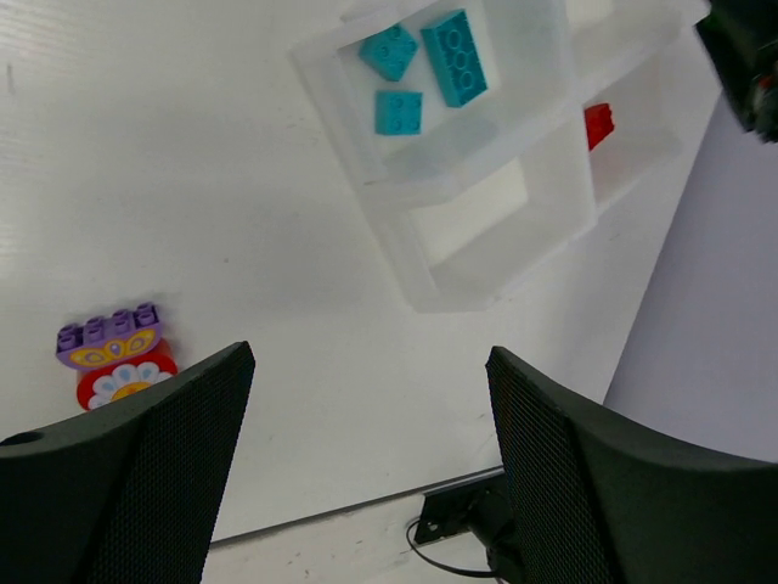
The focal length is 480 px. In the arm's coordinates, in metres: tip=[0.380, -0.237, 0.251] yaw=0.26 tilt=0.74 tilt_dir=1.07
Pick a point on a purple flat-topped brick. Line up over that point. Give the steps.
Purple flat-topped brick: pixel (103, 333)
Spot straight below the gripper: (203, 214)
Error right in the image ≈ -0.077 m
Error up in the image ≈ -0.068 m
Image right, in the arm's axes = (cos(yaw), sin(yaw)) = (cos(0.26), sin(0.26)) = (0.966, 0.257)
Image up, in the arm's axes = (-sin(yaw), cos(yaw)) = (-0.257, 0.966)
Move = error right × image right + error up × image up = -0.077 × (0.966, 0.257) + (-0.068) × (-0.257, 0.966) = (-0.057, -0.085) m
New position = tip + move = (0.380, -0.237) + (-0.057, -0.085) = (0.323, -0.322) m
Distance to move = √((-0.057)² + (-0.085)²) = 0.102 m
Lined up before the move (within 0.02 m)? 0.102 ≥ 0.02, so no
